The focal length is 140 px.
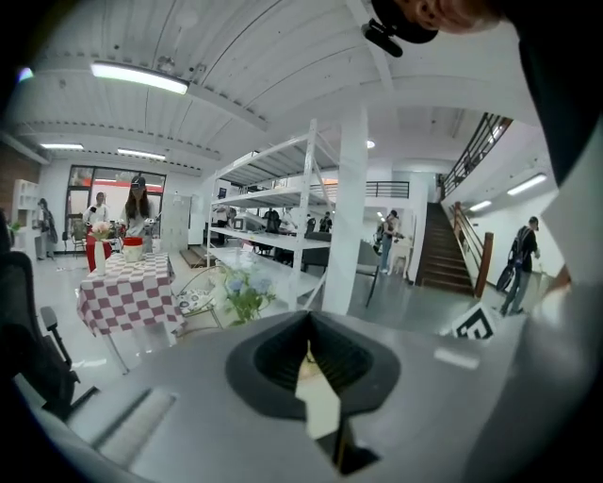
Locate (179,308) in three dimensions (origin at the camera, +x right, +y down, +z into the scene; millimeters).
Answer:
(-839, 456, 723)

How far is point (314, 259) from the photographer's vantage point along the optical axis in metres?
1.72

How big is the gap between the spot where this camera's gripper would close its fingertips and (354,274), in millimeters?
1387

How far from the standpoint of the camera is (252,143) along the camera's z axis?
7.549 feet

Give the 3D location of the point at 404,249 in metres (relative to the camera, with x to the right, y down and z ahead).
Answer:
(2.307, 0.187, 2.868)

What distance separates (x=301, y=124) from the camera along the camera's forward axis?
1.60m

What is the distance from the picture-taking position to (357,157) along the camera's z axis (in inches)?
46.34

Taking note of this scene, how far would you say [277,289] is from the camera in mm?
1195

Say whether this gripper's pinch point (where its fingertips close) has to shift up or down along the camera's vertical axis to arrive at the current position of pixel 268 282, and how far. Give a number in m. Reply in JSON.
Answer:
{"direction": "down", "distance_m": 0.056}

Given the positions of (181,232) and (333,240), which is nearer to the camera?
(333,240)

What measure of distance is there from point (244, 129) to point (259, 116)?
0.54 m

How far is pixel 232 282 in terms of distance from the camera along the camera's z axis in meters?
0.32

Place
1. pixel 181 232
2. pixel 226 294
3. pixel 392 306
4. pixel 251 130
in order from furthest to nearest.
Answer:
pixel 181 232
pixel 251 130
pixel 392 306
pixel 226 294

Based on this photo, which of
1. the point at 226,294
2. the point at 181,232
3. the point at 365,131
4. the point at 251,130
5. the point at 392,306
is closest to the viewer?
the point at 226,294

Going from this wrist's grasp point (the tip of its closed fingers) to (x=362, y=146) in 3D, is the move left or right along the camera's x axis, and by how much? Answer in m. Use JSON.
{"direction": "right", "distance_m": 0.553}

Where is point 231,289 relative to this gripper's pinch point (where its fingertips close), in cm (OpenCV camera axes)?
(-18.1, 6.0, 19.8)

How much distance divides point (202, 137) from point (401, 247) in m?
5.02

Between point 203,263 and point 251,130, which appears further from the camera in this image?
point 203,263

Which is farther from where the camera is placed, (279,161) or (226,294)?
(279,161)

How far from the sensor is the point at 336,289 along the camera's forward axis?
4.261ft

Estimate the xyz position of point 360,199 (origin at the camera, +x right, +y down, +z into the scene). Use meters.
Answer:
(0.520, -0.387, 1.235)

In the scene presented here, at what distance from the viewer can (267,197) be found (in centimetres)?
133.4

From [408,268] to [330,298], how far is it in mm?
2515

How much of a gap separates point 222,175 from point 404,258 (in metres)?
4.05

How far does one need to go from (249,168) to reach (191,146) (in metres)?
2.46

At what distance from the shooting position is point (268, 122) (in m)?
1.92

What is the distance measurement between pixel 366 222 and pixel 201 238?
6924 millimetres
